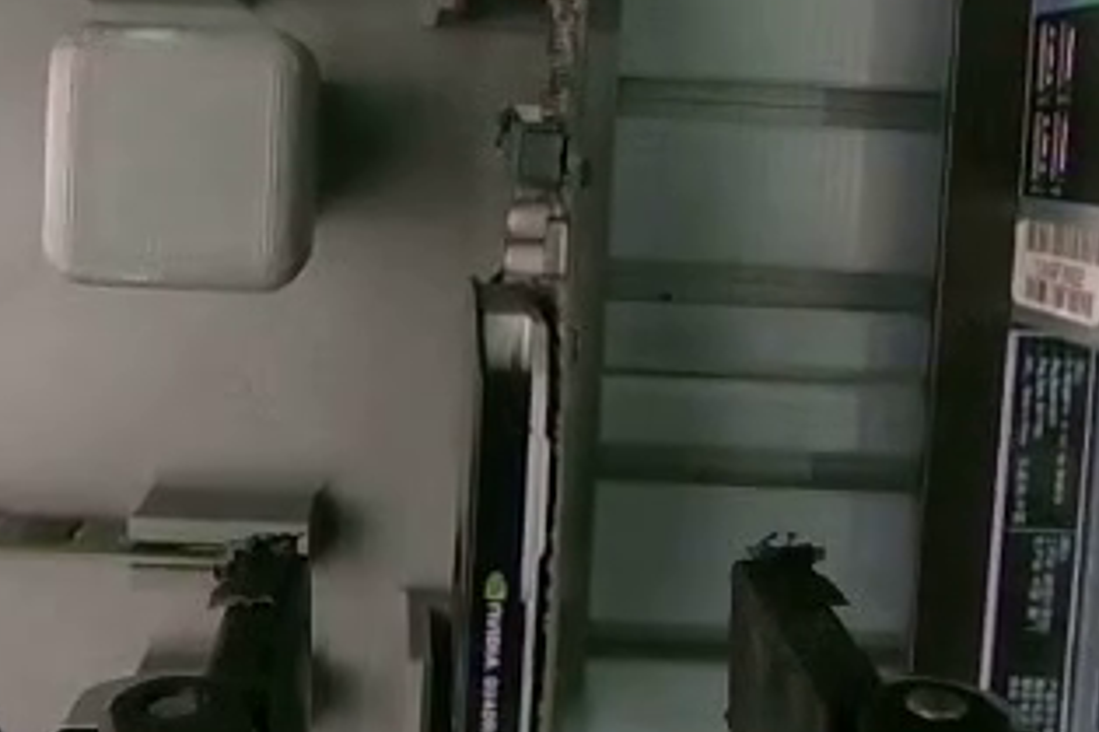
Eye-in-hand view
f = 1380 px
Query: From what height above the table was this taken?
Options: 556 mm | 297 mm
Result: 297 mm
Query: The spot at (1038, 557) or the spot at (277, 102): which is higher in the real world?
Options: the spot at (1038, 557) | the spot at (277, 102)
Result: the spot at (277, 102)
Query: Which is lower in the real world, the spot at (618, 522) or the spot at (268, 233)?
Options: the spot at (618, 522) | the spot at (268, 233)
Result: the spot at (618, 522)
